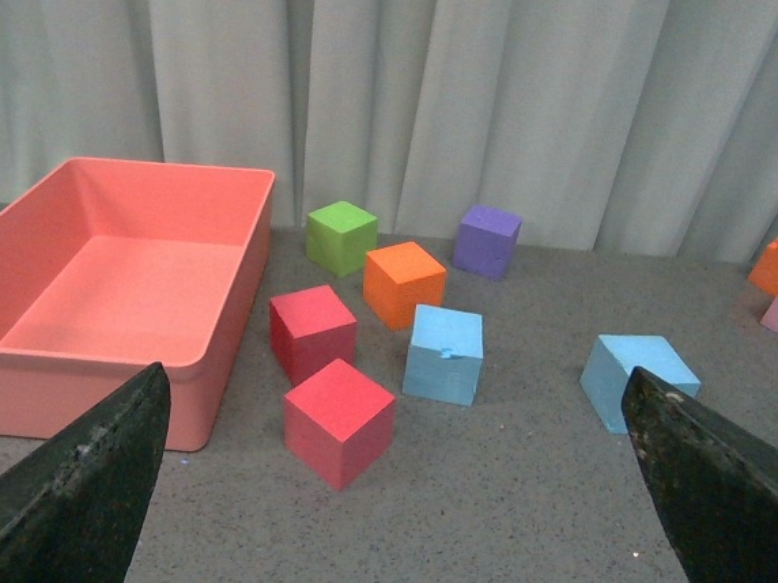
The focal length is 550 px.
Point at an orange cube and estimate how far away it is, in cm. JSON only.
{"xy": [404, 277], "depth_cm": 53.1}
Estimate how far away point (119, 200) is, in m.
0.651
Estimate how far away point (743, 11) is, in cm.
55.6
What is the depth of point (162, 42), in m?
0.621
